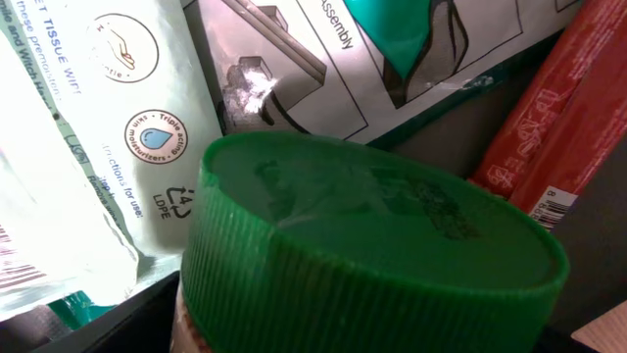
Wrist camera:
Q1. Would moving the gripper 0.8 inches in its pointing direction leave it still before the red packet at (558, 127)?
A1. No.

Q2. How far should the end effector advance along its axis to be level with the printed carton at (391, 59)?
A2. 0.6 inches.

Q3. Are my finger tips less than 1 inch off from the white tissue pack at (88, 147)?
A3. No.

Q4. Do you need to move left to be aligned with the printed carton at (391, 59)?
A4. No.

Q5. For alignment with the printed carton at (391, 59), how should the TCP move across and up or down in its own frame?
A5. The in-plane displacement from the gripper axis to the printed carton at (391, 59) amounts to 0.8 inches to the right and 2.5 inches up.

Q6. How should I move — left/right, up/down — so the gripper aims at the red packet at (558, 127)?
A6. Slide 2.6 inches to the right and 1.9 inches up.

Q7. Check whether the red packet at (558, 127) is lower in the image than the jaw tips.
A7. No.

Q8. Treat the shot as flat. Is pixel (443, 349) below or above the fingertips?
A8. Pixel (443, 349) appears below the fingertips in the shot.

